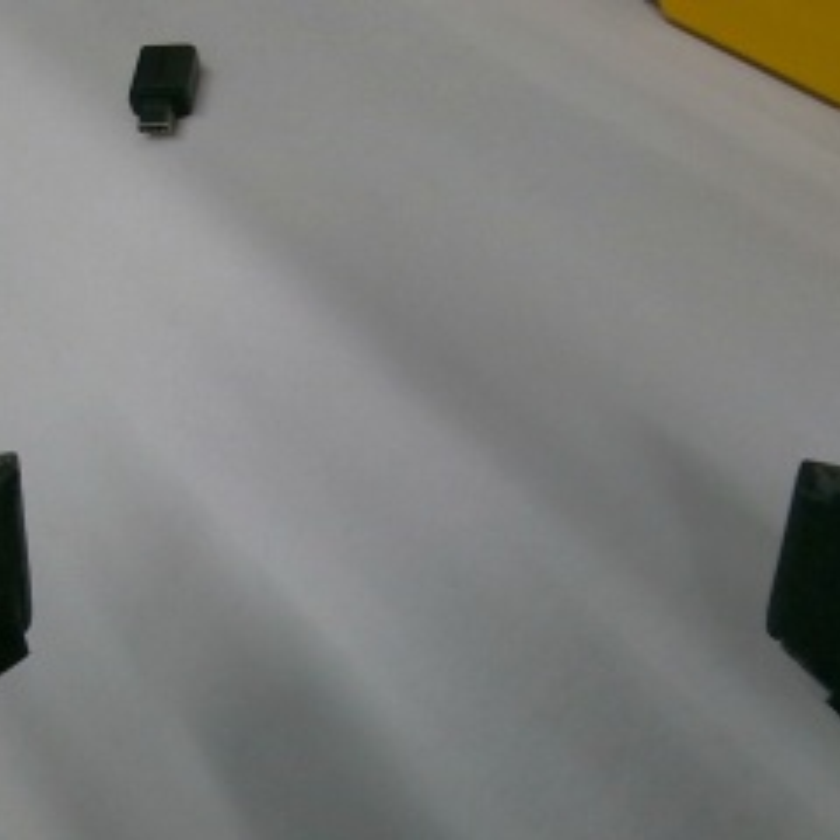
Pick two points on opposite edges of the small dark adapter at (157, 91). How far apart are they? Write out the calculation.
Actual span ≈ 1.5 cm
Edge pixels: (131, 91), (194, 91)
Span in pixels = 194 − 131 = 63 px
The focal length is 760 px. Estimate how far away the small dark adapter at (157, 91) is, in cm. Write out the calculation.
Distance = focal length × actual span ÷ span in pixels = 760 × 1.5 ÷ 63 = 18.1 cm
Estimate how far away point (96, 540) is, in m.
0.134
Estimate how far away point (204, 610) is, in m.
0.127
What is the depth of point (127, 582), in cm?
13.0
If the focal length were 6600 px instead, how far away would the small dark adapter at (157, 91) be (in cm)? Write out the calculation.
Distance = focal length × actual span ÷ span in pixels = 6600 × 1.5 ÷ 63 = 157.1 cm
